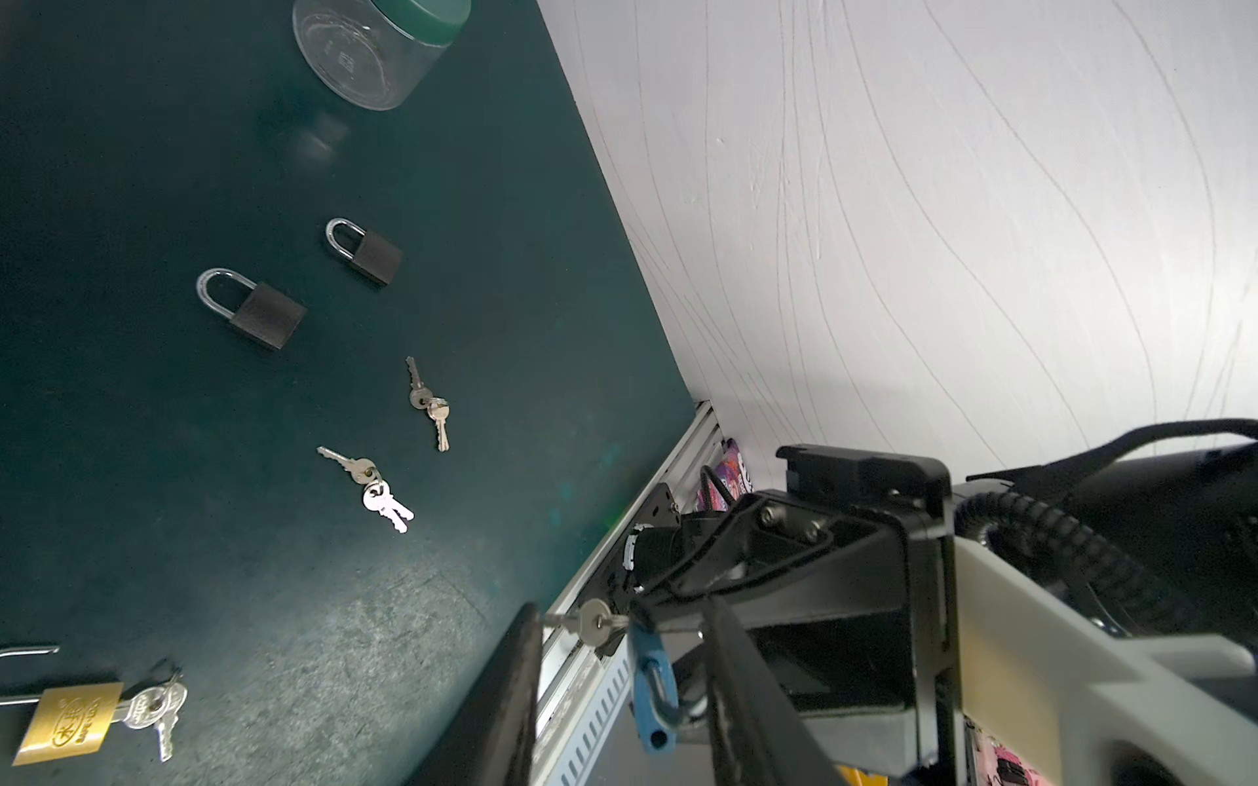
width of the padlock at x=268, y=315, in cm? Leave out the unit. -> 2.9
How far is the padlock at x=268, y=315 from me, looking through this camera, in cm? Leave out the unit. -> 27.2
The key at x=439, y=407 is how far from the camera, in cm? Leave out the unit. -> 35.7
